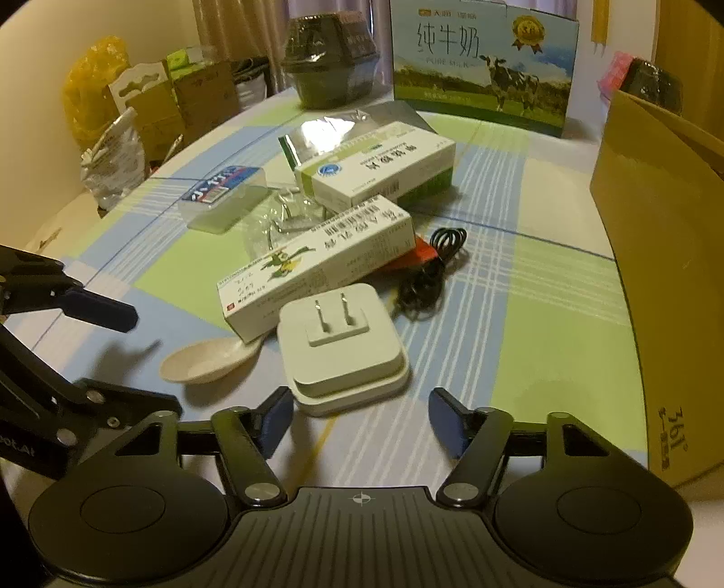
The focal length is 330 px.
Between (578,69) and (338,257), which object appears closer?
(338,257)

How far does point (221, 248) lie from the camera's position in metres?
0.274

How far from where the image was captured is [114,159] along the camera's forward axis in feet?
2.717

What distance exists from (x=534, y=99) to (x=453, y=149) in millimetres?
270

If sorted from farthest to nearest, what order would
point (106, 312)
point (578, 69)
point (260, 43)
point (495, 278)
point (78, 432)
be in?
point (260, 43) → point (578, 69) → point (495, 278) → point (106, 312) → point (78, 432)

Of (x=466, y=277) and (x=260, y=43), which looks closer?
(x=466, y=277)

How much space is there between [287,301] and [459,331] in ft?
0.343

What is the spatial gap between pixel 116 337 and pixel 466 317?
10.14 inches

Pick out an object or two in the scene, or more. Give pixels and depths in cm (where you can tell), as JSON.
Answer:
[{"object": "white spoon", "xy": [206, 362], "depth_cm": 18.3}, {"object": "black cable", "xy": [435, 272]}, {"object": "open cardboard box", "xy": [661, 253]}, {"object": "milk carton box", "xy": [484, 64], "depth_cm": 36.5}, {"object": "bigger white-green medicine box", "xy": [376, 170], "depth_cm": 23.4}, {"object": "dark lidded container", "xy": [333, 64], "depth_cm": 41.9}]

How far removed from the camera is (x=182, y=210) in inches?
11.44

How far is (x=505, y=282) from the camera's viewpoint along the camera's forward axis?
226mm

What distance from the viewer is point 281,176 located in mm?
349

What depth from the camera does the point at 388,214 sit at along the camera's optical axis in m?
0.205

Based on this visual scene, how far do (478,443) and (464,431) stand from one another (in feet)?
0.067

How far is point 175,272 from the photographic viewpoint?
0.848 ft

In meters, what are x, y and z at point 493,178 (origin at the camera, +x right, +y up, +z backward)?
(0.141, 0.142, -0.320)

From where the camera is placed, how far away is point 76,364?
0.655ft

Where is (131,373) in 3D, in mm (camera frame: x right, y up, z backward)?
(-157, -41, -194)
